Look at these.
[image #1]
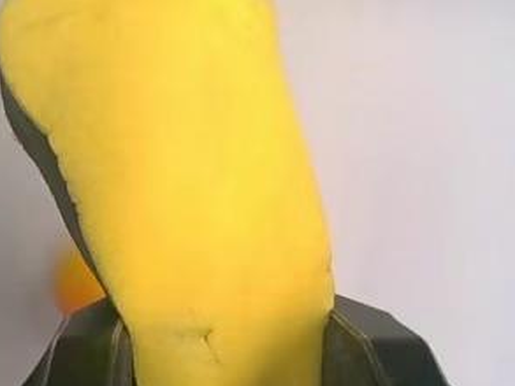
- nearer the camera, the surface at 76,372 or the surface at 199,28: surface at 76,372
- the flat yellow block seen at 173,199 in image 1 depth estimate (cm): 8.3
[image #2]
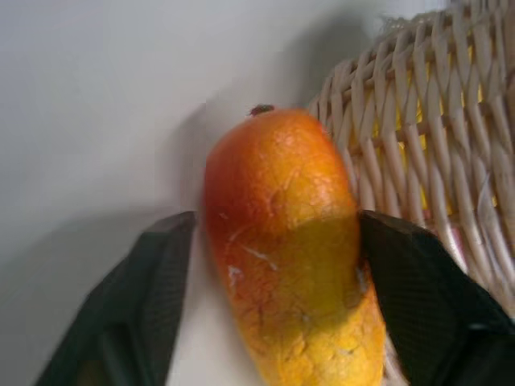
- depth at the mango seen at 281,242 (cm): 8.4
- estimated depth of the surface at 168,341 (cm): 7.3
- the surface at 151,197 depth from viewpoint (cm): 11.2
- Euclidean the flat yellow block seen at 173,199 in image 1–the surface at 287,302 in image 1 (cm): 1.9
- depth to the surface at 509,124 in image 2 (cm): 9.6
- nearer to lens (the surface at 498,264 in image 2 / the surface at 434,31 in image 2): surface at 498,264 in image 2
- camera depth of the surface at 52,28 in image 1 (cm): 8.9
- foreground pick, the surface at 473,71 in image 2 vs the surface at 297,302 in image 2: surface at 297,302 in image 2
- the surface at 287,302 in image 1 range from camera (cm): 8.6
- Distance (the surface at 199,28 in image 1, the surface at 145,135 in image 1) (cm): 1.6
